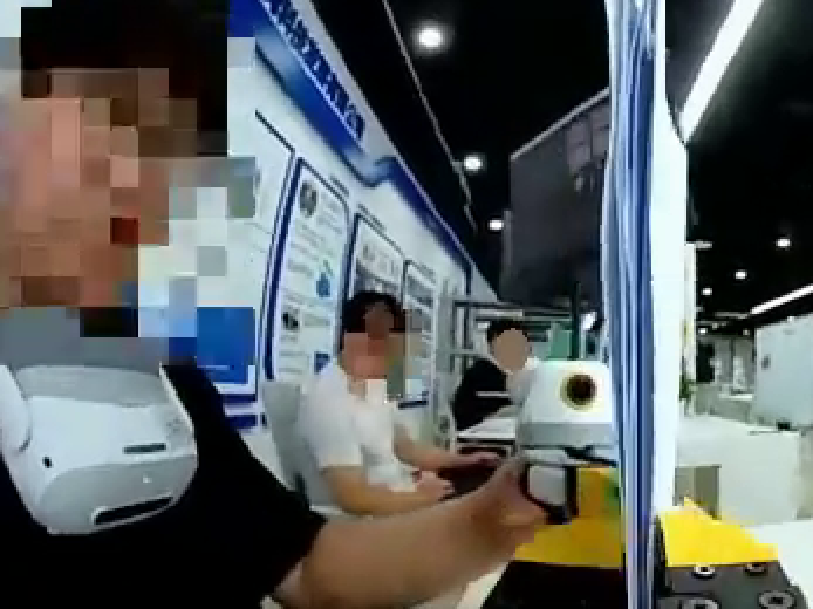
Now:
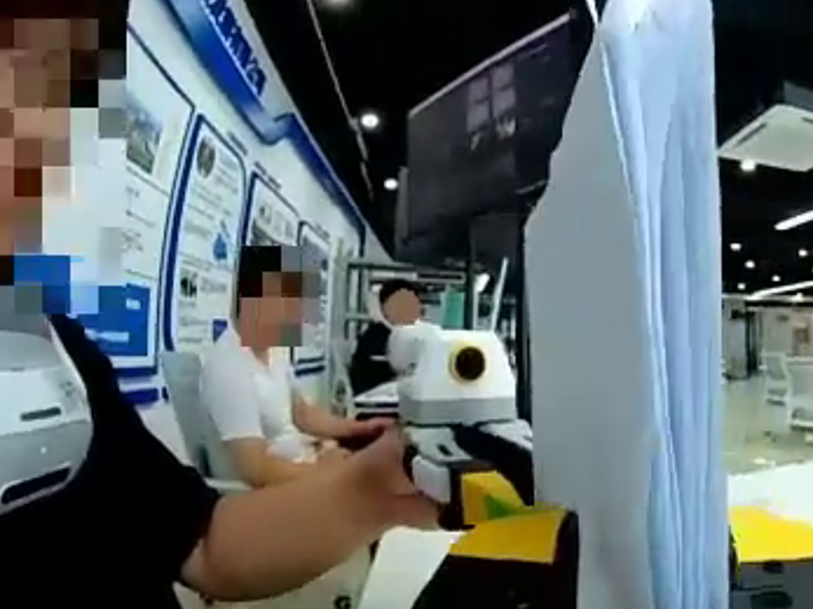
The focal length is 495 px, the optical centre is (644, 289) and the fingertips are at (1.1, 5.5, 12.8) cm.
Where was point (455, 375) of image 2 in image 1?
[567, 400]
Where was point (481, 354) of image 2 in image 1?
[592, 381]
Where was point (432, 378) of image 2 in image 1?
[544, 401]
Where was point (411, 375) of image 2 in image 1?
[524, 398]
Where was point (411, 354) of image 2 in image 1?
[525, 381]
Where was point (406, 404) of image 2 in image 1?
[519, 427]
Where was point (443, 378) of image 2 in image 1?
[556, 402]
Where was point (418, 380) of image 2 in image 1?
[530, 403]
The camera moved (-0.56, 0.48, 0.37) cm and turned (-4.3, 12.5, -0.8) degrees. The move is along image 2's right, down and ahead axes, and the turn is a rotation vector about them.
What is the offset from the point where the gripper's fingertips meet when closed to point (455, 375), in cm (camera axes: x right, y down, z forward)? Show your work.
In image 1: (567, 400)
Lens distortion: too large to triangulate
Estimated depth ~ 31.0 cm
Right of the camera ~ -12.6 cm
Down from the camera ~ 5.8 cm
Offset = (right, down, depth) - fingertips = (-12.6, 5.8, 31.0) - (1.1, 5.5, 12.8) = (-13.7, 0.3, 18.2) cm
Between the fingers? no
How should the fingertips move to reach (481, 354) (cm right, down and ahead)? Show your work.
In image 1: (592, 381)
Lens distortion: too large to triangulate
Estimated depth ~ 32.3 cm
Right of the camera ~ -11.1 cm
Down from the camera ~ 4.5 cm
Offset = (right, down, depth) - fingertips = (-11.1, 4.5, 32.3) - (1.1, 5.5, 12.8) = (-12.2, -1.0, 19.5) cm
Between the fingers? no
